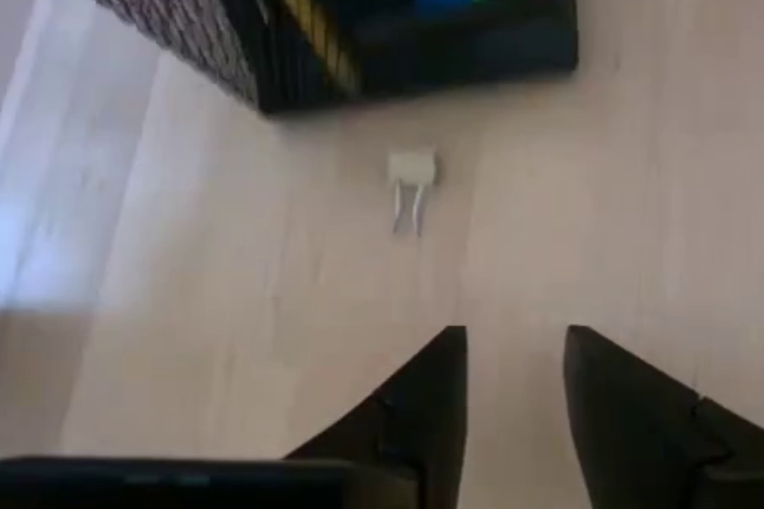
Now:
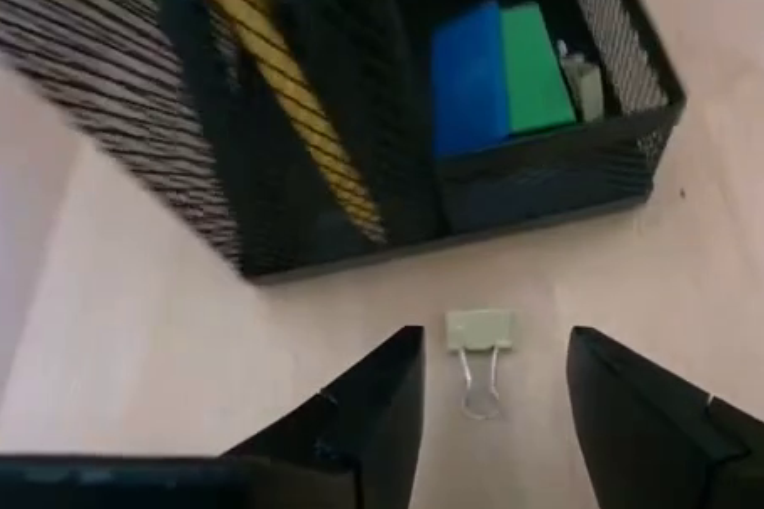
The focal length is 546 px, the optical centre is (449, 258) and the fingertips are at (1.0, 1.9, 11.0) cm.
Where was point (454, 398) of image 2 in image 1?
[388, 223]
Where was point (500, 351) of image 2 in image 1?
[424, 187]
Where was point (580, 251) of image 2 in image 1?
[512, 110]
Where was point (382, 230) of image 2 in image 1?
[352, 87]
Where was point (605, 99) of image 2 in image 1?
out of view
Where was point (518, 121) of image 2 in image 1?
out of view
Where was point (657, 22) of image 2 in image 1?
out of view
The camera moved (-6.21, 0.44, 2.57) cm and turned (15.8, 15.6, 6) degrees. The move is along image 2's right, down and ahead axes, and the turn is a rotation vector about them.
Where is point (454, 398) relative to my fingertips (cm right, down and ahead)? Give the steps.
Match in image 1: (388, 223)
Lens distortion: small
With the camera's turn undone = (388, 223) rotated by (-15.8, -15.6, -6) degrees = (229, 395)
Parallax in x = 229 - 454 = -225 px
Pixels from centre = 229 - 449 = -220 px
Depth = (focal length * move right - pixels from centre * move ahead) / parallax = (546 * (-6.21) - (-220) * 2.57) / (-225) = (-3390.66 - (-565.4)) / (-225) = -2825.26 / (-225) = 12.6 cm
Right of the camera = (x - centre x) * depth / focal length = (454 - 449) * 12.6 / 546 = 0.1 cm
Down from the camera = (y - centre y) * depth / focal length = (398 - 258) * 12.6 / 546 = 3.2 cm
From the fingertips = (right, down, depth) - fingertips = (0.1, 3.2, 12.6) - (1.0, 1.9, 11.0) = (-0.9, 1.3, 1.6) cm
Between the fingers? maybe
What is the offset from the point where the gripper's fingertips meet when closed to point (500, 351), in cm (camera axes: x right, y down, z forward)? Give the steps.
Match in image 1: (424, 187)
Lens distortion: small
With the camera's turn undone = (424, 187) rotated by (-15.8, -15.6, -6) degrees = (269, 351)
Parallax in x = 269 - 500 = -231 px
Pixels from centre = 269 - 449 = -180 px
Depth = (focal length * move right - pixels from centre * move ahead) / parallax = (546 * (-6.21) - (-180) * 2.57) / (-231) = (-3390.66 - (-462.6)) / (-231) = -2928.06 / (-231) = 12.7 cm
Right of the camera = (x - centre x) * depth / focal length = (500 - 449) * 12.7 / 546 = 1.2 cm
Down from the camera = (y - centre y) * depth / focal length = (351 - 258) * 12.7 / 546 = 2.2 cm
From the fingertips = (right, down, depth) - fingertips = (1.2, 2.2, 12.7) - (1.0, 1.9, 11.0) = (0.2, 0.3, 1.7) cm
Between the fingers? no
